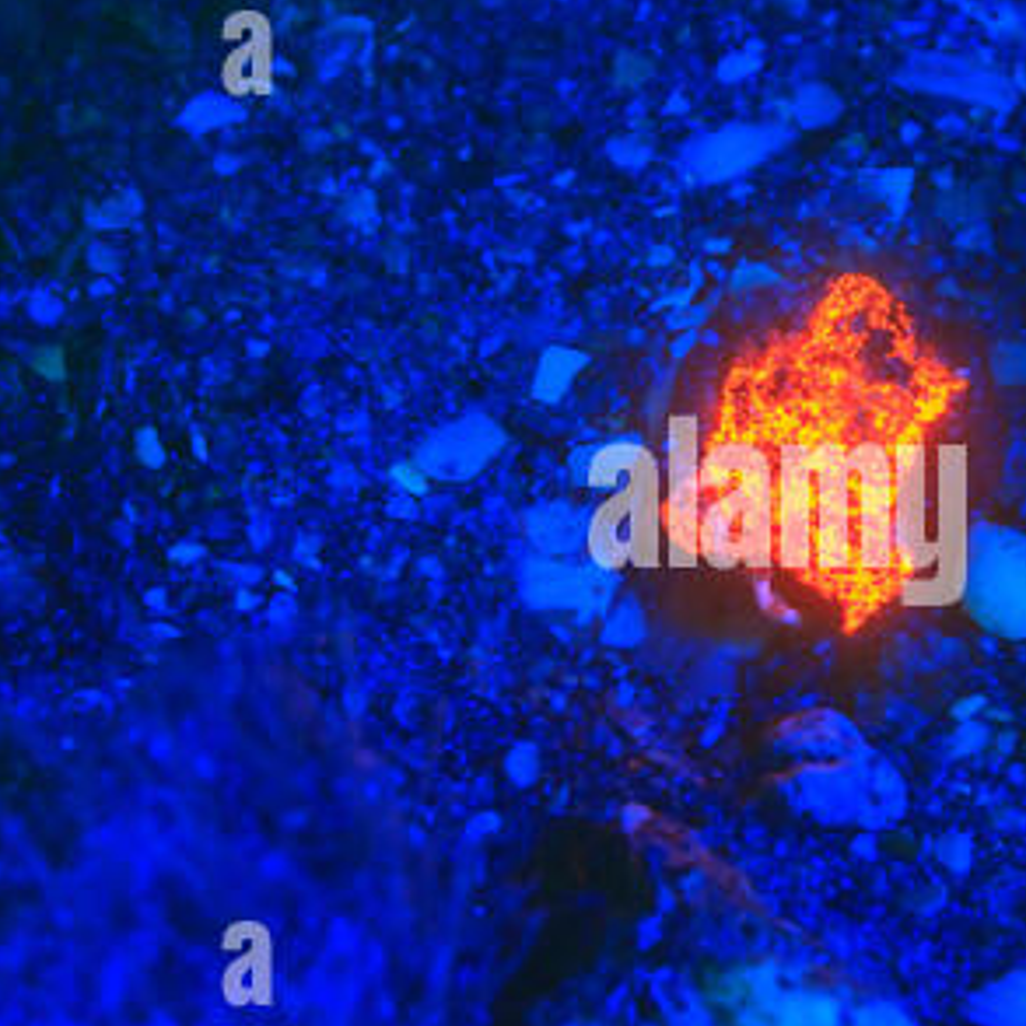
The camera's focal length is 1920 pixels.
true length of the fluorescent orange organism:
42 mm
